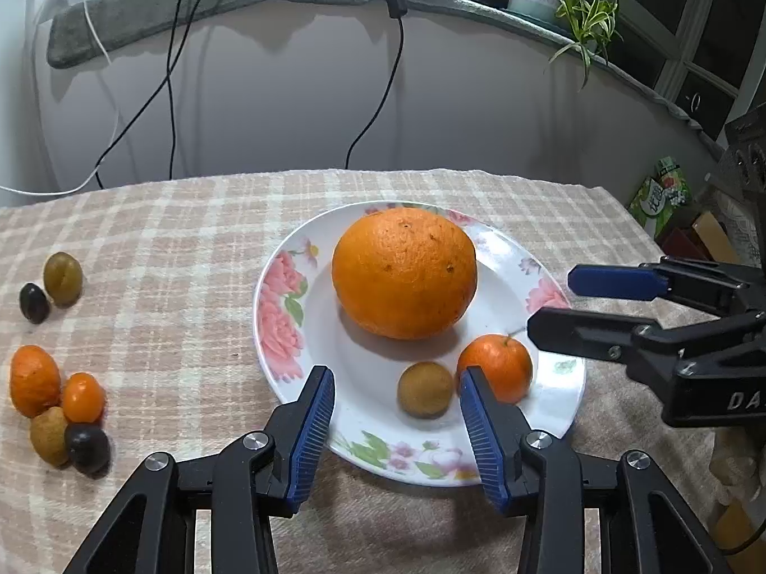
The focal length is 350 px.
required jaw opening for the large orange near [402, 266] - 7.1 centimeters
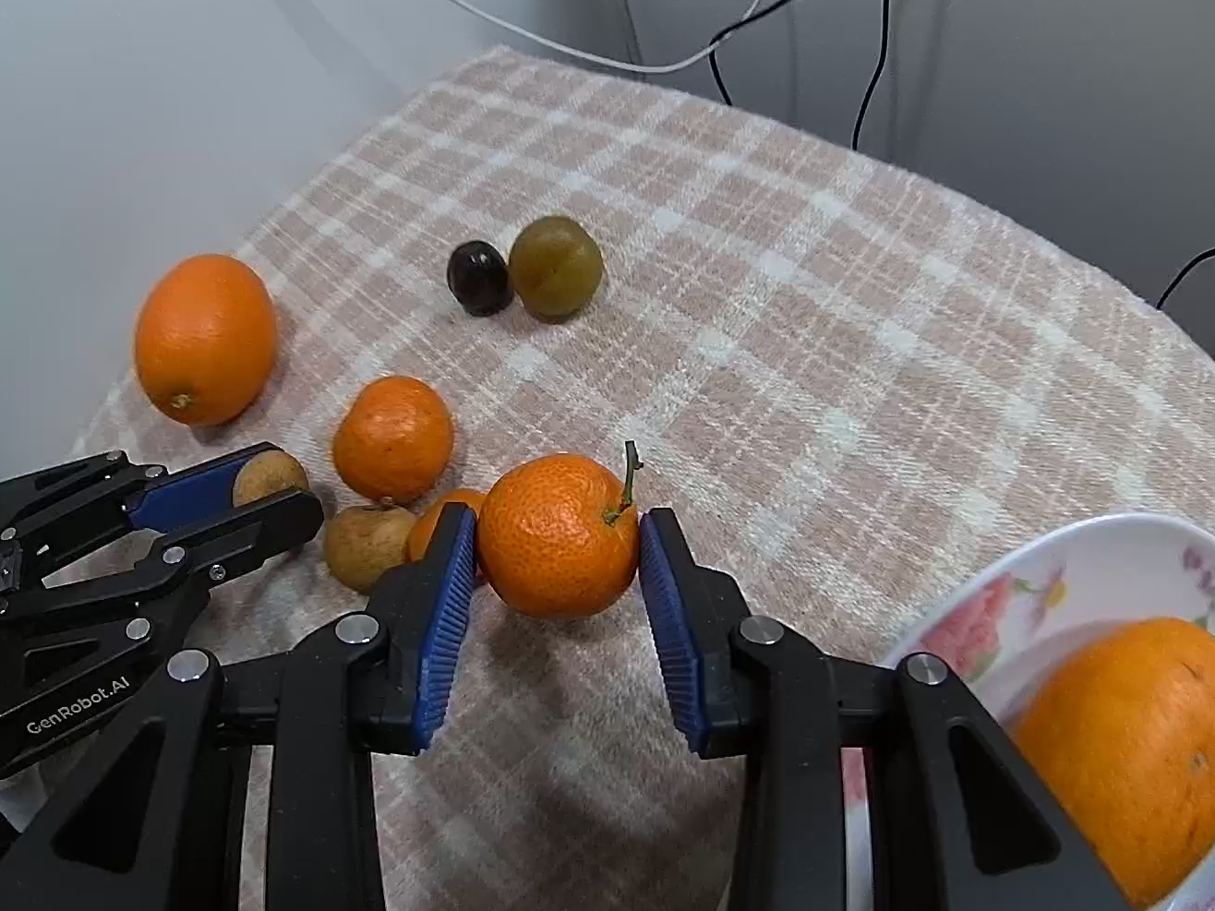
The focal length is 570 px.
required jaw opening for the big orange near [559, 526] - 3.4 centimeters
